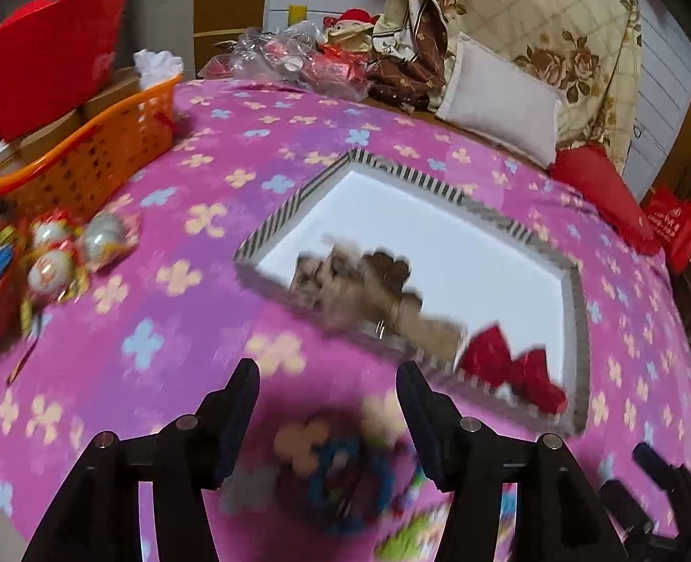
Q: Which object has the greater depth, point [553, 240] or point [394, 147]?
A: point [394, 147]
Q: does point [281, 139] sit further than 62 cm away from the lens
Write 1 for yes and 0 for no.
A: 0
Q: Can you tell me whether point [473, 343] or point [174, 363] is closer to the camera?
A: point [174, 363]
